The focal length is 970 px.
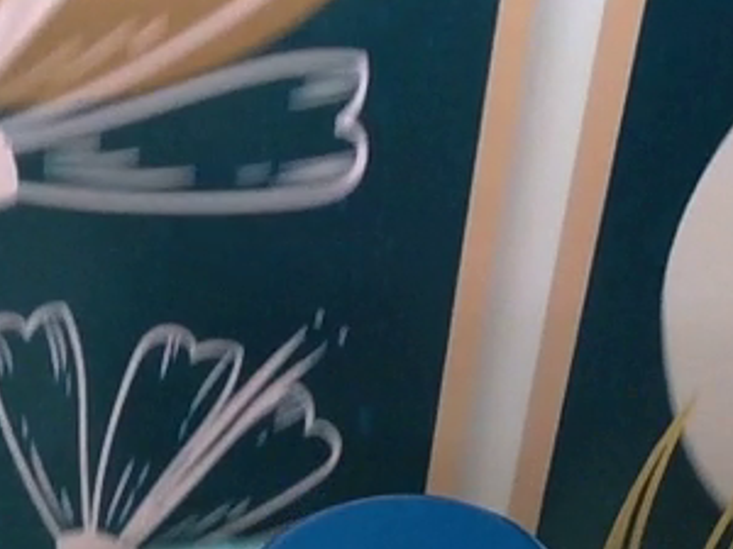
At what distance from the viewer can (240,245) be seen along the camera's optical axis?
315 millimetres

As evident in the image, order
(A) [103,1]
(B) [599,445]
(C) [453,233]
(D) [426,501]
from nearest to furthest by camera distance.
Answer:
(D) [426,501], (A) [103,1], (C) [453,233], (B) [599,445]

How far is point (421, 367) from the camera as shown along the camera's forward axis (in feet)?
1.083

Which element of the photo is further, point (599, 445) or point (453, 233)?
point (599, 445)

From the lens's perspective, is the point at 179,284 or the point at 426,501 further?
the point at 179,284

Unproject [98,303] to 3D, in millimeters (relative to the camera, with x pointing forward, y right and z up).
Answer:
(324, -89, -10)

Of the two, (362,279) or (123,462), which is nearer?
(362,279)

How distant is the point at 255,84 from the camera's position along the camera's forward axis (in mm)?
296

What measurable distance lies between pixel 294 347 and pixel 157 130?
3.35 inches

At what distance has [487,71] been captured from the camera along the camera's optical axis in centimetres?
29.3

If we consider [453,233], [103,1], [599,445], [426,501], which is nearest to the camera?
[426,501]

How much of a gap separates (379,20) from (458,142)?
0.044 metres

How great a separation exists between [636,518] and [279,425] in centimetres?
13.5

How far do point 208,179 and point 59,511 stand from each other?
14.2 centimetres

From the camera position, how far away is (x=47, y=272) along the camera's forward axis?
321 mm

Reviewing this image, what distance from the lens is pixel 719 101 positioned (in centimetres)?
29.4

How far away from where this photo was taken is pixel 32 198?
311mm

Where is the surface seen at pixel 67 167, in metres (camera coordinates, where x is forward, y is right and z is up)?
(0.307, -0.095, 0.034)

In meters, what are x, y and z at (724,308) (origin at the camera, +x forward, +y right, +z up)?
(0.320, 0.120, -0.011)

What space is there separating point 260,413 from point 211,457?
26mm

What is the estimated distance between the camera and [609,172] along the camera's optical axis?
0.303 meters

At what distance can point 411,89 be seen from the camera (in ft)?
0.968

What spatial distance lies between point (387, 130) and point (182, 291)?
87 mm
